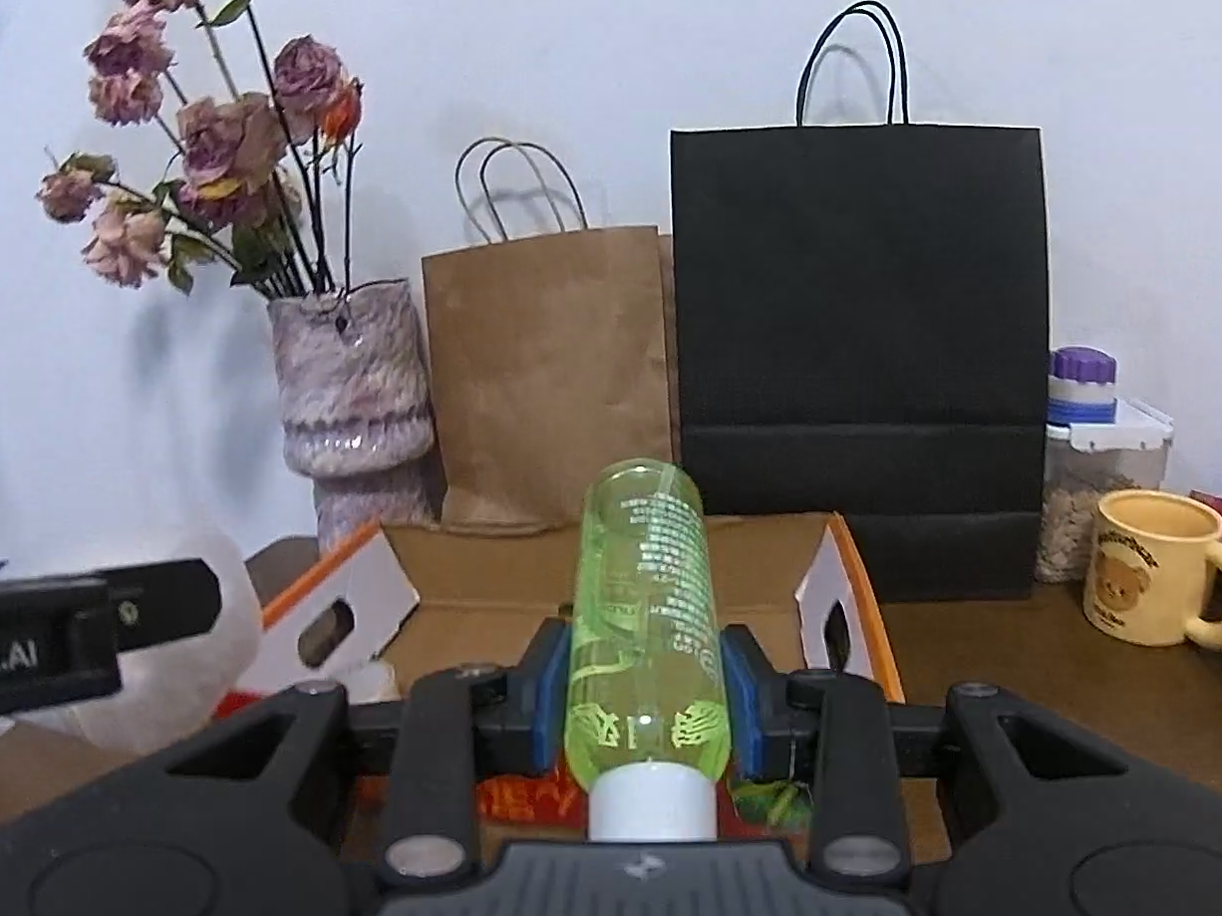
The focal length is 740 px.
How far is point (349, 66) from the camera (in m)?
0.584
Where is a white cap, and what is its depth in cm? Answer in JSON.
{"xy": [647, 798], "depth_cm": 9.7}
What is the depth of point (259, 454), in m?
0.725
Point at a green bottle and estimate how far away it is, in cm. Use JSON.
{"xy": [647, 709], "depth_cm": 10.9}
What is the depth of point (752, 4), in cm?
51.1
